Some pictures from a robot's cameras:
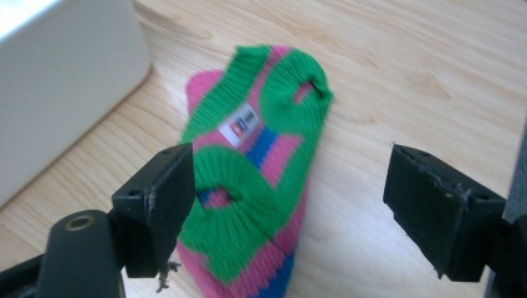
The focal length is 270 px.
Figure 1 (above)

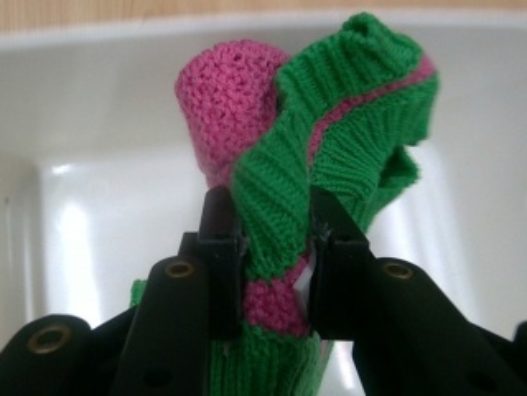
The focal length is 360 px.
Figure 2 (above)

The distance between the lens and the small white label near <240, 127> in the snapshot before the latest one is 16.4 cm.
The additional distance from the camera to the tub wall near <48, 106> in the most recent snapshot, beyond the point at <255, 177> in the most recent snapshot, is 5.8 cm.
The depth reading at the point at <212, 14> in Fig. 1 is 27.3 cm.
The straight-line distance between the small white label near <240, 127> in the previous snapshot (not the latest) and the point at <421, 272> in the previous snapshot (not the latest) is 14.9 cm.
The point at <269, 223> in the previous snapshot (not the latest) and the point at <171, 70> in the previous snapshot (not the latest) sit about 16.9 cm from each other.
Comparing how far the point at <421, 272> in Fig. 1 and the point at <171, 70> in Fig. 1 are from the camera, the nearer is the point at <421, 272> in Fig. 1.
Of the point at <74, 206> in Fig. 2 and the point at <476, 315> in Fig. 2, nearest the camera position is the point at <74, 206> in Fig. 2.
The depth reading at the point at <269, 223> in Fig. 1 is 14.1 cm.
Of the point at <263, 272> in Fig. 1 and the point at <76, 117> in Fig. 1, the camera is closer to the point at <263, 272> in Fig. 1.
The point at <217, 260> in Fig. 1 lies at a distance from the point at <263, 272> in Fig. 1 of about 2.3 cm.
